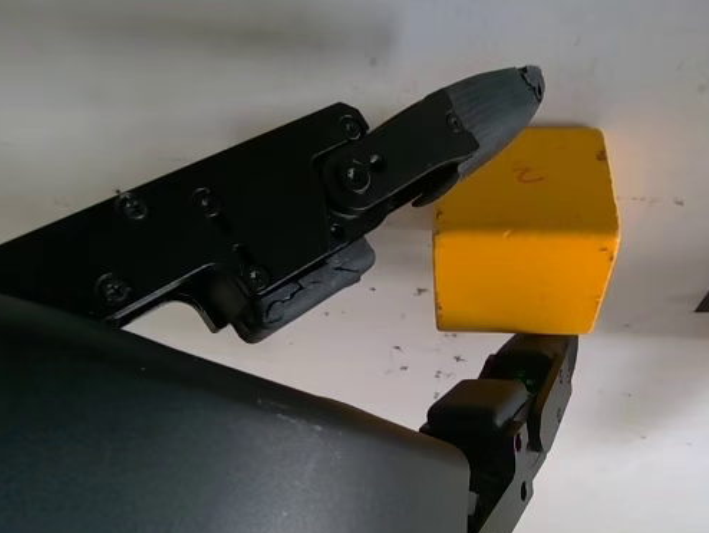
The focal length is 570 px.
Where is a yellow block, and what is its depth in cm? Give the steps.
Location: (527, 230)
Edges: (434, 231), (617, 231)
Span in pixels = 617 - 434 = 183 px
True span ≈ 4.7 cm
Distance from the camera = focal length × true span / span in pixels = 570 × 4.7 / 183 = 14.6 cm
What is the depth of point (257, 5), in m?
0.15
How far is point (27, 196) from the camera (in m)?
0.21
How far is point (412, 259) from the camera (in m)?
0.23
